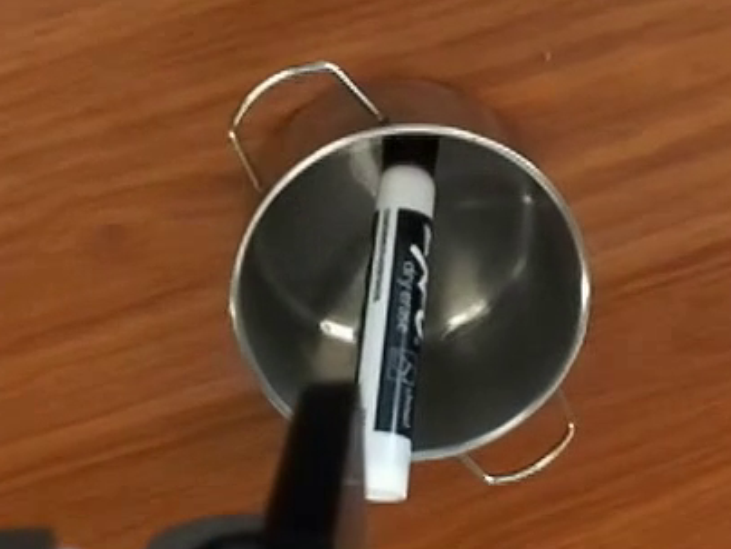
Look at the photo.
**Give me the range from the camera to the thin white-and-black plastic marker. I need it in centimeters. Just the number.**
37.4

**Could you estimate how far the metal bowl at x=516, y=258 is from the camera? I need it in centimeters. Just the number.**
41.6

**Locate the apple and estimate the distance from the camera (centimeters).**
No apple visible.

